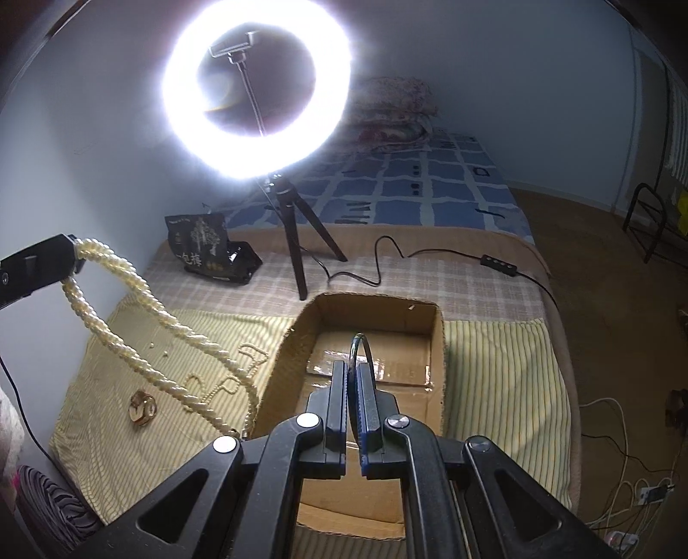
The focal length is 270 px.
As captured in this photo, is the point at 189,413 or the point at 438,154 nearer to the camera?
the point at 189,413

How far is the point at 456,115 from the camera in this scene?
111.0 cm

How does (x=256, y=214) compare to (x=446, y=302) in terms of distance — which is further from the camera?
(x=256, y=214)

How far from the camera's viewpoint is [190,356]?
0.383m

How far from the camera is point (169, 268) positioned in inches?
23.13

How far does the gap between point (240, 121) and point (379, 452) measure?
0.388 metres

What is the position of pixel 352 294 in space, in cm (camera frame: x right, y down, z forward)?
(0.7, -0.6, 33.0)

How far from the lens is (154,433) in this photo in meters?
0.289

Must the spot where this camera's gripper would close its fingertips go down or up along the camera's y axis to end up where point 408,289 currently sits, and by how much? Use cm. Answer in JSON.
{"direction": "up", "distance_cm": 5.2}

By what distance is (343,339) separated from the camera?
358mm

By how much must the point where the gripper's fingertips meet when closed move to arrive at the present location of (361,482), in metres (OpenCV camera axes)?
(0.015, 0.153, 0.098)

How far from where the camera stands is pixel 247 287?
18.83 inches

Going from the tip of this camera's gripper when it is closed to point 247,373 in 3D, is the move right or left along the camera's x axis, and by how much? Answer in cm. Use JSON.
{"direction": "left", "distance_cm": 14.3}

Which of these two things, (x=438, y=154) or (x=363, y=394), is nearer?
(x=363, y=394)

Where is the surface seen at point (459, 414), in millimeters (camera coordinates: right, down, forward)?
(128, 132, 262)

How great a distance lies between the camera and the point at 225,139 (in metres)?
0.298

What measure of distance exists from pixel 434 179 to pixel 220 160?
640 millimetres

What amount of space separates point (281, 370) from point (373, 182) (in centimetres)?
66.7

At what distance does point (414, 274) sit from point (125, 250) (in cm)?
74.3

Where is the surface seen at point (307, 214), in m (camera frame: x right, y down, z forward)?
(-0.063, -0.138, 0.414)

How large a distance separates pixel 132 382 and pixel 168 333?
0.124 meters

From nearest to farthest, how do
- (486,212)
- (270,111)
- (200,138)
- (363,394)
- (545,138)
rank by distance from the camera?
(363,394), (270,111), (200,138), (486,212), (545,138)

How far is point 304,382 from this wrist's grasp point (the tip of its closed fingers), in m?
0.212

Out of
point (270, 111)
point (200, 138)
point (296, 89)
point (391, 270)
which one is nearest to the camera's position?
point (296, 89)

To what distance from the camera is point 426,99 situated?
0.756 metres

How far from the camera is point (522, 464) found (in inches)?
7.90

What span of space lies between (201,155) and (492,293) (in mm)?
498
